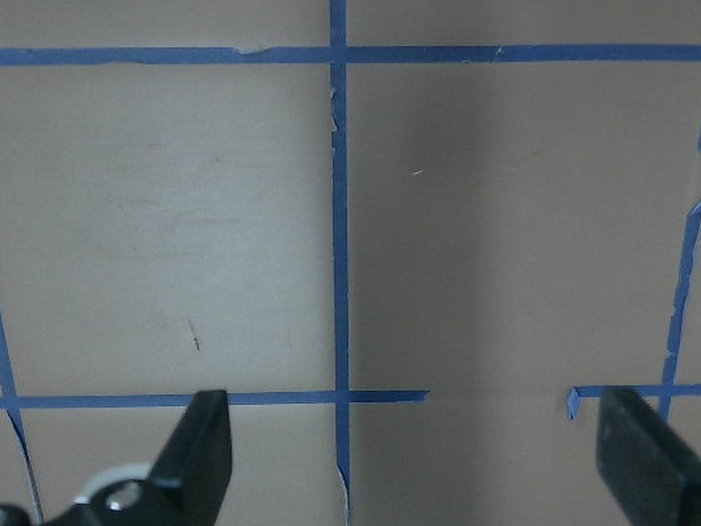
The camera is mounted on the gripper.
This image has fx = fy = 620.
Tell me the distance from the viewpoint to point (341, 124). [meters] Tell me briefly.
It's about 0.388 m away.
How far off is point (564, 270) from whoever took this picture? [meters] Tell me briefly.
Maybe 0.419 m.
What's the as-the-crow-flies distance from point (428, 412) to point (497, 420)? [meters] Tell me briefly.
It comes to 0.053 m.
